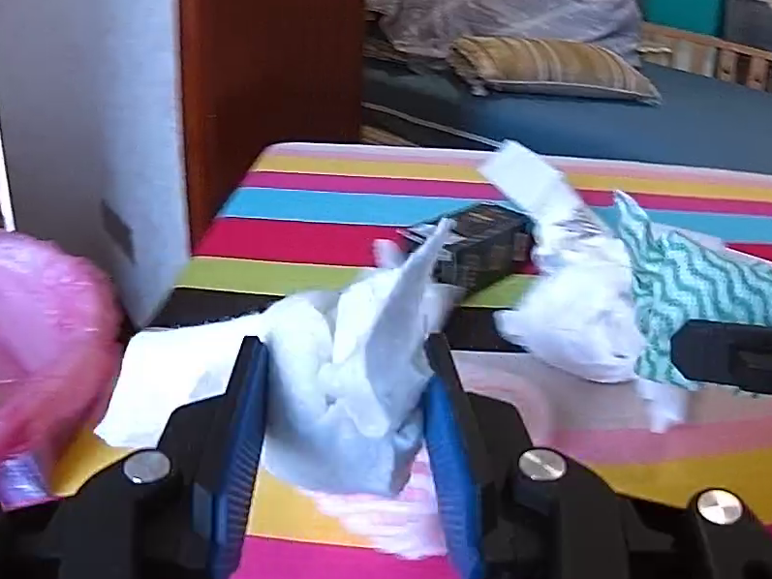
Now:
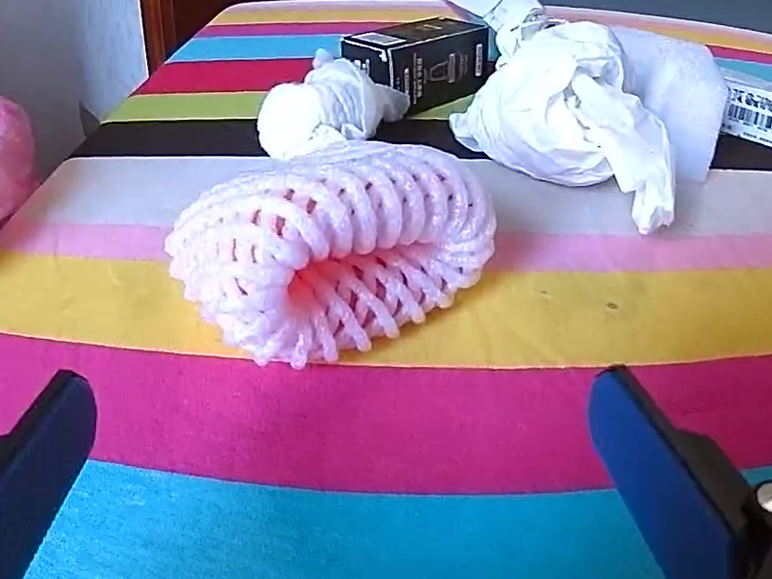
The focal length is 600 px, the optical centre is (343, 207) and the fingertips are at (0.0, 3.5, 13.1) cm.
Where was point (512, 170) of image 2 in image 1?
[552, 367]
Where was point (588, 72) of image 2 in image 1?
[621, 295]
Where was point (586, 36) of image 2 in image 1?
[622, 256]
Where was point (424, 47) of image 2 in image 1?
[480, 245]
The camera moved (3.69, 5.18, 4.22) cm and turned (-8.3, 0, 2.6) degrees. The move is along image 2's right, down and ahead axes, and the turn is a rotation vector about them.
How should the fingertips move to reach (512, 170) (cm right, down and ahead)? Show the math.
Match in image 1: (552, 367)
Lens distortion: too large to triangulate
Depth ≈ 26.6 cm
Right of the camera ≈ 7.7 cm
Down from the camera ≈ -1.7 cm
Offset = (right, down, depth) - fingertips = (7.7, -1.7, 26.6) - (0.0, 3.5, 13.1) = (7.7, -5.2, 13.5) cm
If I closed now, would that point be between the fingertips? no
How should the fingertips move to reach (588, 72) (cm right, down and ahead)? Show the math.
Match in image 1: (621, 295)
Lens distortion: too large to triangulate
Depth ≈ 22.3 cm
Right of the camera ≈ 9.9 cm
Down from the camera ≈ -5.5 cm
Offset = (right, down, depth) - fingertips = (9.9, -5.5, 22.3) - (0.0, 3.5, 13.1) = (9.9, -9.0, 9.2) cm
If I closed now, would that point be between the fingertips? no
